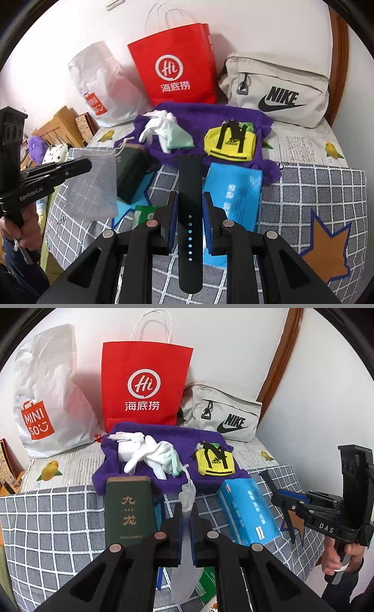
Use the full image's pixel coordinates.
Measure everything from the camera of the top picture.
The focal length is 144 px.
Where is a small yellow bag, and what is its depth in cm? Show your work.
Location: (231, 142)
Opposite edges: (203, 137), (256, 143)
Size in the image = √((256 − 203)² + (143 − 137)²) = 53 px
Physical size ≈ 11.1 cm
Distance from the camera = focal length × physical size / size in the image = 144 × 11.1 / 53 = 30.2 cm
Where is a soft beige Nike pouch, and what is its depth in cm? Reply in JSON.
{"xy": [278, 91], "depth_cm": 29.2}
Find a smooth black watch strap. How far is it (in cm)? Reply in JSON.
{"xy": [190, 187], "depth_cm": 12.5}
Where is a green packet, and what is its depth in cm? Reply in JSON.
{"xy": [142, 213], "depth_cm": 26.1}
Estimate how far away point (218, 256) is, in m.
0.14
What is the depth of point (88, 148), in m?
0.45
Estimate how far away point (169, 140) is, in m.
0.30
